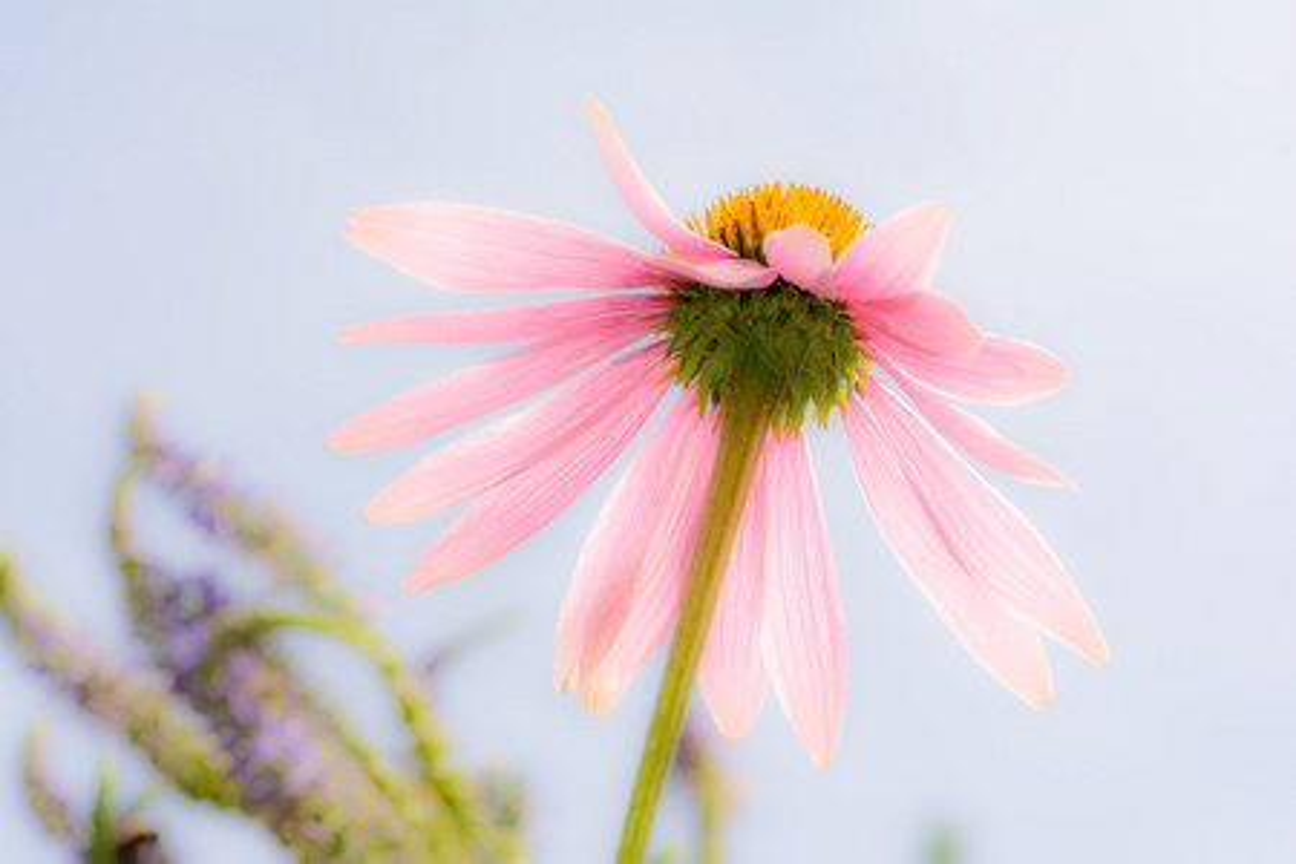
how far away is the yellow pollen disc from the camera in this shot
I need it in inches.
approx. 9.6 in

size check: the yellow pollen disc or the pink coneflower, which wins?
the pink coneflower

Roughly how long would you say the pink petal located at x=522, y=252 is? I need it in inches.
approx. 1.7 in

